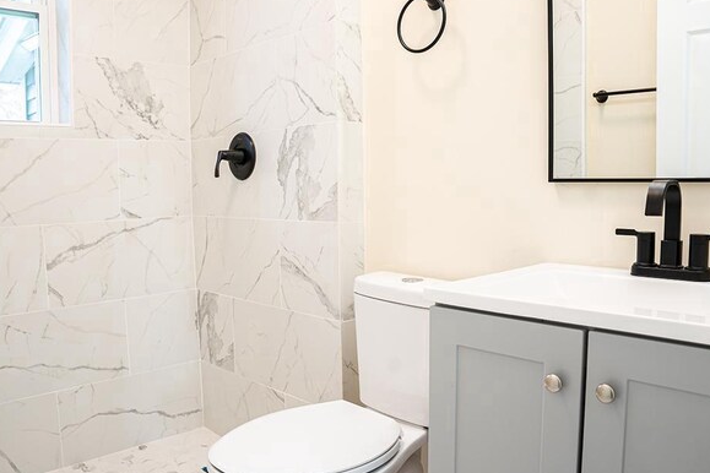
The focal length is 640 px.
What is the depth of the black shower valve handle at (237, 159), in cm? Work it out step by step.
Edges: (240, 132), (240, 180)
True size ≈ 17.3 cm
Size in the image = 180 − 132 = 48 px
Depth = focal length × true size ÷ size in the image = 640 × 17.3 ÷ 48 = 230.7 cm
